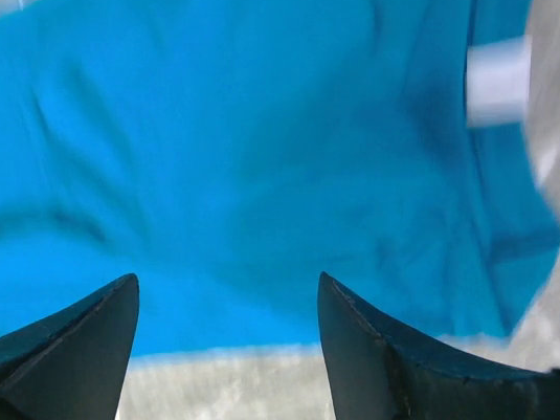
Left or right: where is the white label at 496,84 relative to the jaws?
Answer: right
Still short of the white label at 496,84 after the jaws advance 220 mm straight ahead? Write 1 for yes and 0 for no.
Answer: 0
